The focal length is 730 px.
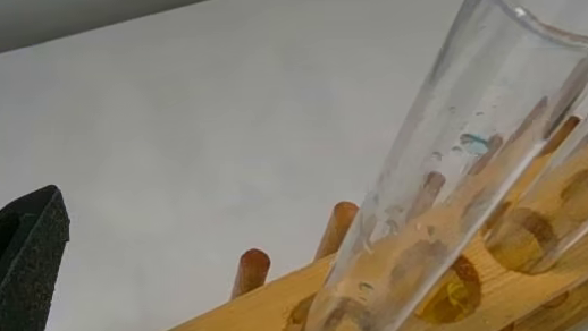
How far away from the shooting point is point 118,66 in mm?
330

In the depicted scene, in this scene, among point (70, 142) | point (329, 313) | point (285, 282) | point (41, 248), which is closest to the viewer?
point (41, 248)

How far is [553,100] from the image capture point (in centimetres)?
9.2

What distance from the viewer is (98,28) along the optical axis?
0.353 meters

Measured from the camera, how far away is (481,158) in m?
0.101

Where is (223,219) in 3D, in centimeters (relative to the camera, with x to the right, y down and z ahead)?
(-2.8, 2.1, 28.6)

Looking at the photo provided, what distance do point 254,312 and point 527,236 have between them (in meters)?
0.070

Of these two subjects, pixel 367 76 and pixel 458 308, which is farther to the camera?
pixel 367 76

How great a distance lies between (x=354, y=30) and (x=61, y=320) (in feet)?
0.667

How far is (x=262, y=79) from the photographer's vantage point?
0.338 metres

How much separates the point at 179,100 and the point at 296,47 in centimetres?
6.7

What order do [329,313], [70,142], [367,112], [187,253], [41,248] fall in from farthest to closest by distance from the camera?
[367,112] → [70,142] → [187,253] → [329,313] → [41,248]

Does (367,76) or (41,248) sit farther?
(367,76)

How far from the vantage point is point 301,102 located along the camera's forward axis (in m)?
0.333

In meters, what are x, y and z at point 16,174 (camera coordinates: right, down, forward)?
(-0.108, 0.004, 0.284)

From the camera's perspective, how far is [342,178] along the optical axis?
309 mm

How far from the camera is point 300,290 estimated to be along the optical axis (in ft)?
0.551

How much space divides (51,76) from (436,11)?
196 mm

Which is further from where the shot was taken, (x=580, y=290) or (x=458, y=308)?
(x=580, y=290)

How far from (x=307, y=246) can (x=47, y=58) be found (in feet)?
0.474

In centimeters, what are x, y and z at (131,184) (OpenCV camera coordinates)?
(-6.4, 0.8, 29.0)

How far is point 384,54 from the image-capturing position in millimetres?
363
